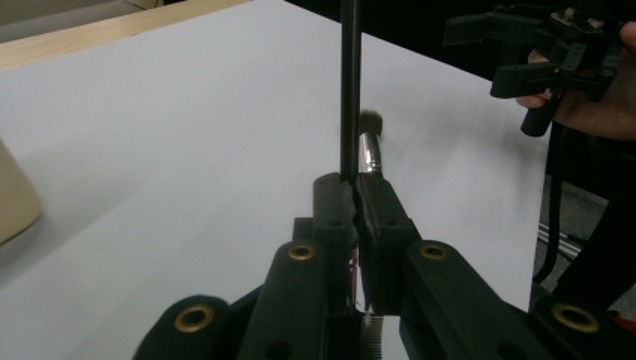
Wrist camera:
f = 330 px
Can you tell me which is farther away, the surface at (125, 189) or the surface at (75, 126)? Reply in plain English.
From the camera's viewpoint, the farther of the surface at (125, 189) and the surface at (75, 126) is the surface at (75, 126).
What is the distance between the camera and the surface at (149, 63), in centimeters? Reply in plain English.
The surface at (149, 63) has a depth from the camera of 36.6 cm.
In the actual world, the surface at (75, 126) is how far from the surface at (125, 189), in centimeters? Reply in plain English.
The vector from the surface at (75, 126) to the surface at (125, 189) has a length of 9.2 cm.
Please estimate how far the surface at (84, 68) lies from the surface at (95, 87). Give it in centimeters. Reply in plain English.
The surface at (84, 68) and the surface at (95, 87) are 4.2 cm apart.
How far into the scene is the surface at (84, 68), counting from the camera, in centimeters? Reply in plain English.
The camera is separated from the surface at (84, 68) by 34.1 cm.
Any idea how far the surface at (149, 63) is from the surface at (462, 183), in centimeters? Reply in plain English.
The surface at (149, 63) and the surface at (462, 183) are 36.1 cm apart.
